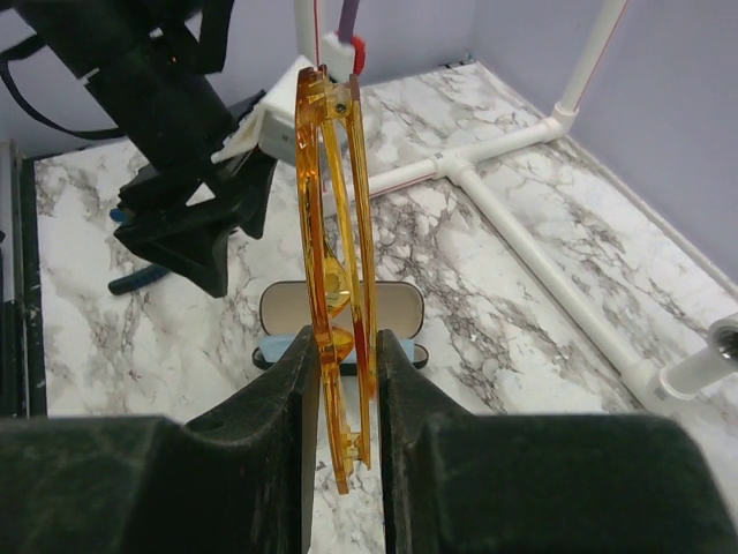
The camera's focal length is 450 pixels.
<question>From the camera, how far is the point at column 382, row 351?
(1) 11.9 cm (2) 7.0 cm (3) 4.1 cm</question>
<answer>1</answer>
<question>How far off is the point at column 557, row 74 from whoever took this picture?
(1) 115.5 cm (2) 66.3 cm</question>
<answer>2</answer>
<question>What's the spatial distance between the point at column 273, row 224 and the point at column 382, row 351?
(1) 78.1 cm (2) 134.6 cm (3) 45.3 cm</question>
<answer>3</answer>
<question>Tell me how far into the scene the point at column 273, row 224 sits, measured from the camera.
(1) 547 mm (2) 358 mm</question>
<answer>1</answer>
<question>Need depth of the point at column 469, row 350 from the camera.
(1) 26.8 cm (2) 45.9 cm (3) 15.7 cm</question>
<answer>2</answer>
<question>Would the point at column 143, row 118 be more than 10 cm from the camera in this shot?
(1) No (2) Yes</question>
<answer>2</answer>
